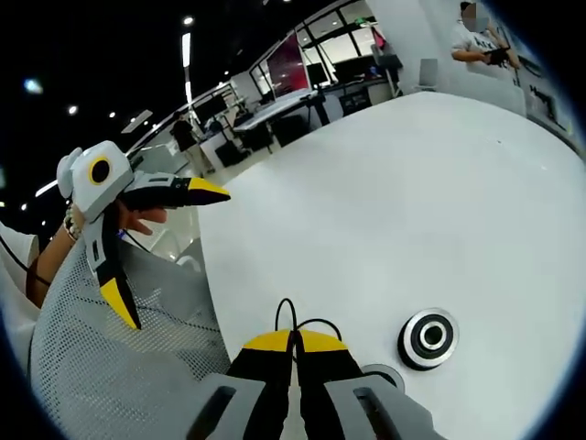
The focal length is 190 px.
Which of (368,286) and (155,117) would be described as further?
(155,117)

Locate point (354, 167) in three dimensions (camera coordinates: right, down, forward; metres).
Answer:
(0.097, -0.107, 0.293)

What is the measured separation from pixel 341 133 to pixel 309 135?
0.12 metres

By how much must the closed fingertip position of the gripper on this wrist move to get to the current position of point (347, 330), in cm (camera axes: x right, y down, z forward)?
(3.7, 1.5, 1.0)

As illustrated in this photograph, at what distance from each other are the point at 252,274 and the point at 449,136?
17.17 inches

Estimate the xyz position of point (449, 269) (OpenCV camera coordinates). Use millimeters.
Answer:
(134, 32, 128)

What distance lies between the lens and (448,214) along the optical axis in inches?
6.44

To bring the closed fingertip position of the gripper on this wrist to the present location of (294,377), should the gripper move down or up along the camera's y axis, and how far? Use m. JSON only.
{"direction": "down", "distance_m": 0.051}

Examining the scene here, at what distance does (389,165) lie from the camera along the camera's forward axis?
0.861 ft

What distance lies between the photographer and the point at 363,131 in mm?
393

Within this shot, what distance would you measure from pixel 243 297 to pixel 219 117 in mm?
3806

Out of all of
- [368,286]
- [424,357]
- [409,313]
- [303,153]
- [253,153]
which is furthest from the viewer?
[253,153]

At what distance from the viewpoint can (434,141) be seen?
0.871 ft

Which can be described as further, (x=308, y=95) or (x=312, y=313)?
(x=308, y=95)

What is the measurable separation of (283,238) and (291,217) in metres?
0.04

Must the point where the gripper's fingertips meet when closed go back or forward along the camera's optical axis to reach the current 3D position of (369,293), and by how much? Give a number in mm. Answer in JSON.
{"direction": "forward", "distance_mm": 24}

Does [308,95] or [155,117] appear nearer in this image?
[308,95]

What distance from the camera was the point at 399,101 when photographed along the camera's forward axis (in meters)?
0.53

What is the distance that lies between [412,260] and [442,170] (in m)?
0.17

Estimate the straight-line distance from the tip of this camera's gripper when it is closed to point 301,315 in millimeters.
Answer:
35

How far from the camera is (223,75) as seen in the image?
3.58 metres

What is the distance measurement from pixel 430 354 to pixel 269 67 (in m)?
0.98

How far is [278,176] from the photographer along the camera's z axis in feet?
1.22

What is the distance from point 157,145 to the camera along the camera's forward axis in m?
3.79

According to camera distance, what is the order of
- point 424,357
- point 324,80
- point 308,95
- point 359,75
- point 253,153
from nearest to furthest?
point 424,357, point 308,95, point 359,75, point 324,80, point 253,153

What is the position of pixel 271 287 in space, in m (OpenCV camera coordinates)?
(-0.025, 0.056, 0.193)

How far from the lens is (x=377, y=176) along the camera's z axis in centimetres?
25.4
